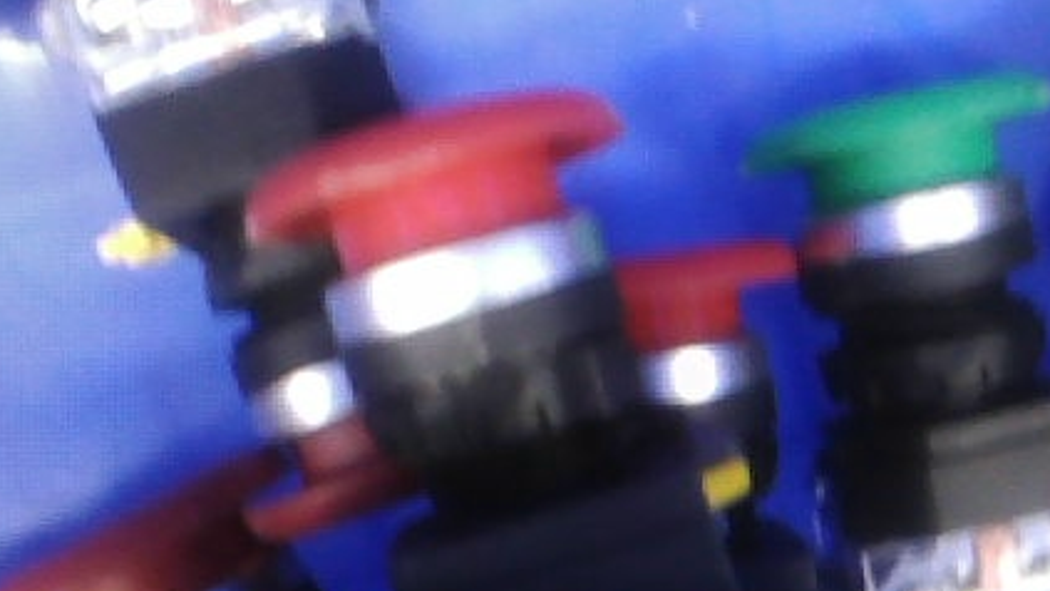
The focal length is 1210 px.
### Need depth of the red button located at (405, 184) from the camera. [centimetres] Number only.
11.2

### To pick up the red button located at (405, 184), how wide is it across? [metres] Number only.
0.012

